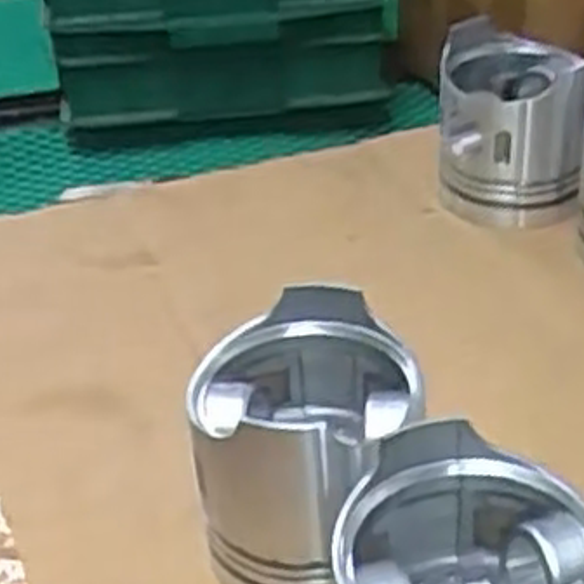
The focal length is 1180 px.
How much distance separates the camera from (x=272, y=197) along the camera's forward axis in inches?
34.53

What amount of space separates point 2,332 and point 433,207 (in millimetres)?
313

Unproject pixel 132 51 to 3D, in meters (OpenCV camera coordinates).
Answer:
(-0.149, -0.228, 1.149)

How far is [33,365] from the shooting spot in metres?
0.722

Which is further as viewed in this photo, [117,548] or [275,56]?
[275,56]

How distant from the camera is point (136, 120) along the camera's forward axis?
1205 mm

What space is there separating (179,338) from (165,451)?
9.0 centimetres

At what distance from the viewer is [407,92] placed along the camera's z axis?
1.251 m

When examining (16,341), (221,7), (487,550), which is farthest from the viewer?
(221,7)

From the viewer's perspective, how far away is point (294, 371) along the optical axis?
58.1 centimetres

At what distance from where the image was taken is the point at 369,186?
87.6 centimetres

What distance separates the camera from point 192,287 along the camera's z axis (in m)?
0.794

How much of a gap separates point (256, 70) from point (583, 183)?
47.4 cm

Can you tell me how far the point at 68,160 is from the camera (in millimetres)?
1256

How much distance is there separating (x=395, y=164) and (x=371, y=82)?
357 mm

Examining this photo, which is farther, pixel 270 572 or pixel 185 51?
pixel 185 51

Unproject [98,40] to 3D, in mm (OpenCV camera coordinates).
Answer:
(-182, -237, 1151)

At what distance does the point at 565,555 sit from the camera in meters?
0.444

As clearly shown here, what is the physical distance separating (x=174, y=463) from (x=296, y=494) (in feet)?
0.489

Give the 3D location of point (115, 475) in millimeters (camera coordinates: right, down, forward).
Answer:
(-93, 98, 633)

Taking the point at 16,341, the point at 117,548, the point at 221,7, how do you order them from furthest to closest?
the point at 221,7 → the point at 16,341 → the point at 117,548

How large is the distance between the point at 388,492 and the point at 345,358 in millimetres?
114
